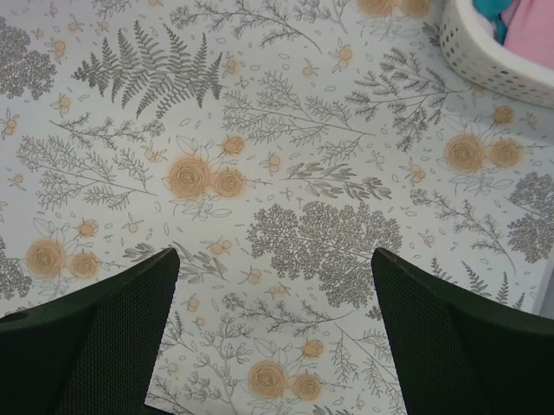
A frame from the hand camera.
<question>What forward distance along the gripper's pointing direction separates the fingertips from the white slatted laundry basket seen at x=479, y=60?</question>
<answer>about 20 cm</answer>
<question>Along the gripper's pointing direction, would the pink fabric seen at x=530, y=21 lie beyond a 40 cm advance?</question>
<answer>no</answer>
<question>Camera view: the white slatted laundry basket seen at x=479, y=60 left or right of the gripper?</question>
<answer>right</answer>
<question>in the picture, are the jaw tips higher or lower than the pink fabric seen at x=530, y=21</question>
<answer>lower</answer>
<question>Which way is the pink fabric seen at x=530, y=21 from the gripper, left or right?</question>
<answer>right</answer>
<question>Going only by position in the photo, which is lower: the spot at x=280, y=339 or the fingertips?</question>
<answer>the spot at x=280, y=339</answer>
